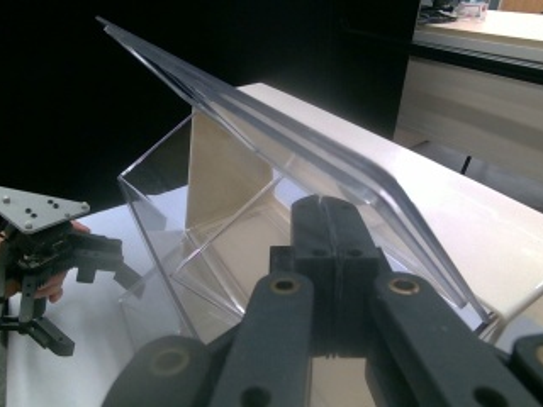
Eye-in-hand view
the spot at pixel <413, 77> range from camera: 1.744 metres
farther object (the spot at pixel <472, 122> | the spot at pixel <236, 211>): The spot at pixel <472, 122>
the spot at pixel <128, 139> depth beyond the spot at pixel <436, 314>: 1.113 metres
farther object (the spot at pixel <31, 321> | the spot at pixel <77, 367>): The spot at pixel <77, 367>
